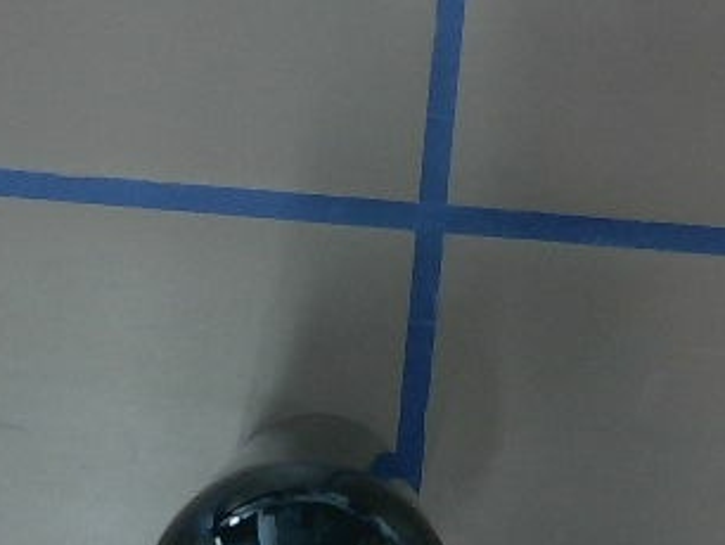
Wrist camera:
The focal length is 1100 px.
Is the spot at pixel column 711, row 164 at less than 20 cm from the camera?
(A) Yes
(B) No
(B) No

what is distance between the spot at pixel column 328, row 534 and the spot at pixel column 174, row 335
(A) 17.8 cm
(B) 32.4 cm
(A) 17.8 cm

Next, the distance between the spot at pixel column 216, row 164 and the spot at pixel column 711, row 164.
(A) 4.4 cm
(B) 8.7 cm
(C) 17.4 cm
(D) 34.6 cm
(C) 17.4 cm

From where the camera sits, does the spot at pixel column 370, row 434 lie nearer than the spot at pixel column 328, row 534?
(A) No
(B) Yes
(A) No

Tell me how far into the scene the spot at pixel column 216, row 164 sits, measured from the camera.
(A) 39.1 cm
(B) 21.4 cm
(A) 39.1 cm

